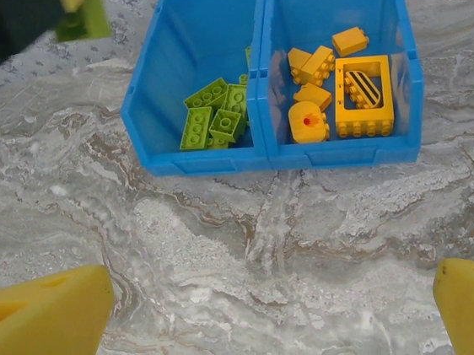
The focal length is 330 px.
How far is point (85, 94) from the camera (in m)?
0.557
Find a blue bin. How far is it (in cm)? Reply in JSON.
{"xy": [278, 11], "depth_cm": 41.0}
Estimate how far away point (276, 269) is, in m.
0.346
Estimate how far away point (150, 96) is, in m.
0.391
